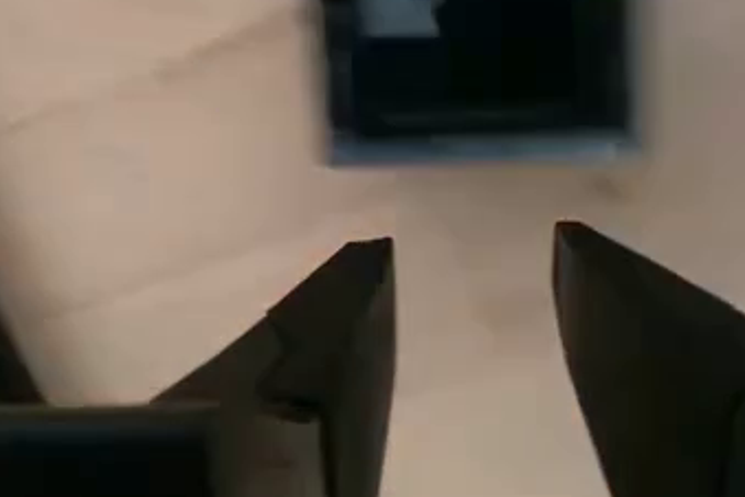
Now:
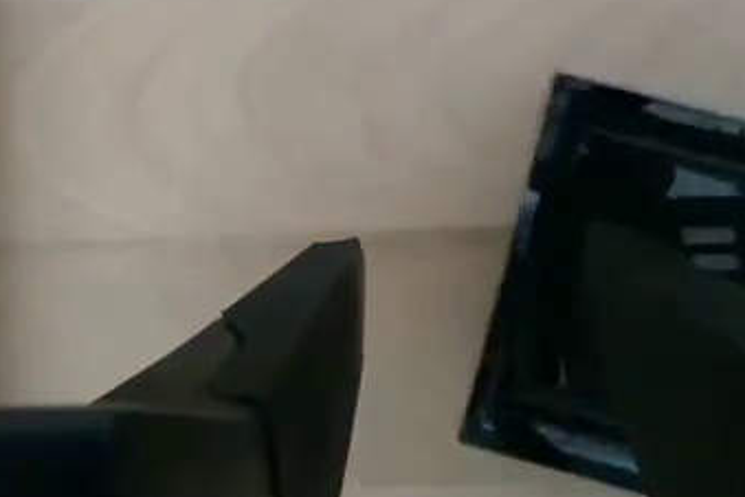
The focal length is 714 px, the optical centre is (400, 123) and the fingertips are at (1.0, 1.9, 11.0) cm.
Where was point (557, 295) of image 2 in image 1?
[361, 34]
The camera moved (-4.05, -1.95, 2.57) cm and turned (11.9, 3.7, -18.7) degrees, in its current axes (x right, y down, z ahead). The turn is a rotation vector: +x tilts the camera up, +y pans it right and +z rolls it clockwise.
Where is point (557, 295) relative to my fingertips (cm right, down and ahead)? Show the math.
In image 1: (361, 34)
Lens distortion: small
Corrected for the turn = (361, 34) rotated by (-11.9, -3.7, 18.7) degrees = (322, 165)
Disparity in x = 322 - 557 = -235 px
Pixels from centre = 322 - 400 = -78 px
Depth = (focal length · move right - pixels from centre · move ahead) / disparity = (714 · (-4.05) - (-78) · 2.57) / (-235) = (-2891.7 - (-200.46)) / (-235) = -2691.24 / (-235) = 11.5 cm
Right of the camera = (x - centre x) · depth / focal length = (557 - 400) · 11.5 / 714 = 2.5 cm
Down from the camera = (y - centre y) · depth / focal length = (295 - 123) · 11.5 / 714 = 2.8 cm
From the fingertips = (right, down, depth) - fingertips = (2.5, 2.8, 11.5) - (1.0, 1.9, 11.0) = (1.5, 0.9, 0.5) cm
Would the fingertips close on that exact spot? yes
